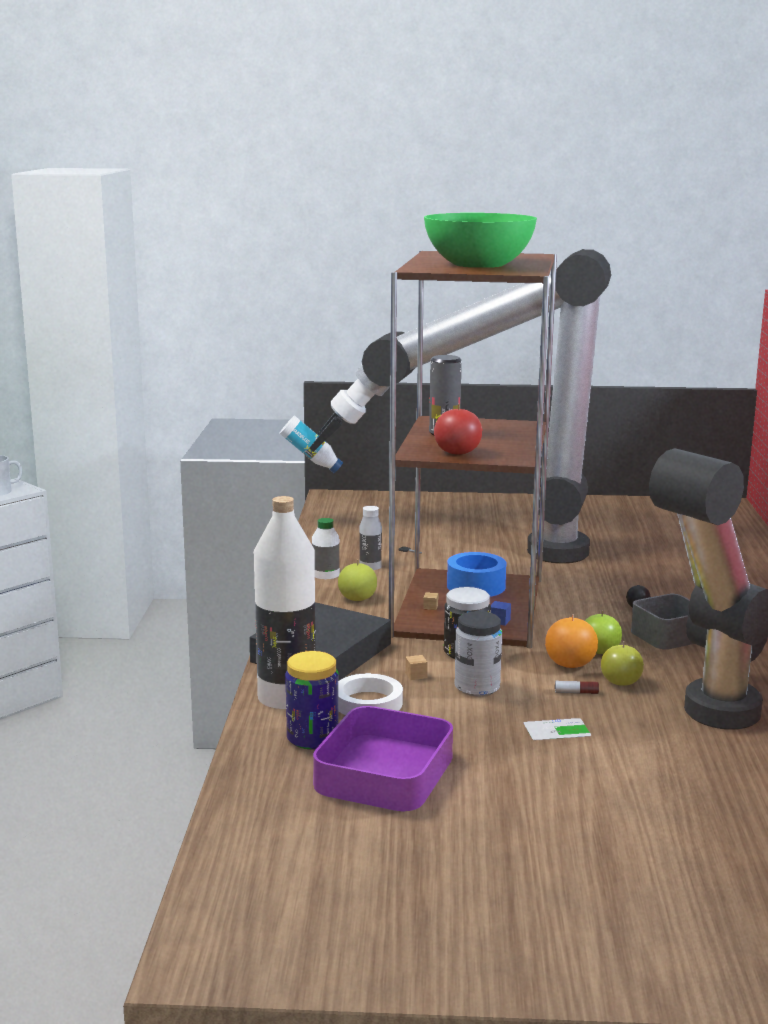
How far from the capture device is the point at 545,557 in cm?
243.8

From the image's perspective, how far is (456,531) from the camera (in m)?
2.616

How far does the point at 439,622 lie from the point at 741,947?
893 mm

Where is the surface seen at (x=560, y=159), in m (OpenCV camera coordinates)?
(0.573, -1.144, 4.047)

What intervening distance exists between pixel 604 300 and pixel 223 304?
4.196 ft

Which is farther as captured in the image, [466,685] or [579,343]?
[579,343]

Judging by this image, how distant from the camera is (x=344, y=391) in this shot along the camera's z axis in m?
2.520

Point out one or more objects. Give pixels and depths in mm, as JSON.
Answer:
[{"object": "battery", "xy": [576, 687], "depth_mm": 1887}, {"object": "bottle", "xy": [306, 441], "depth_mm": 2539}]

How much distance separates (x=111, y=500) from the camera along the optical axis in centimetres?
400.6

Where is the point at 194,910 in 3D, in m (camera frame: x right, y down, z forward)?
(-0.210, 0.441, 1.381)

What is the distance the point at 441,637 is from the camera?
2080mm

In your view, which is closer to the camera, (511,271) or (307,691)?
(307,691)

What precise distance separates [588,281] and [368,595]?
695mm

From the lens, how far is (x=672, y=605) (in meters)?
2.149

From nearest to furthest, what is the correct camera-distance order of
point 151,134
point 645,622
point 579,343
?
point 645,622, point 579,343, point 151,134

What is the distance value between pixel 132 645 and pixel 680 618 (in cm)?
246.7

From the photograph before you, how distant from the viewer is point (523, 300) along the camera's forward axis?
7.651 feet

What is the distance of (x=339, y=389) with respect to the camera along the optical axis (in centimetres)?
281.9
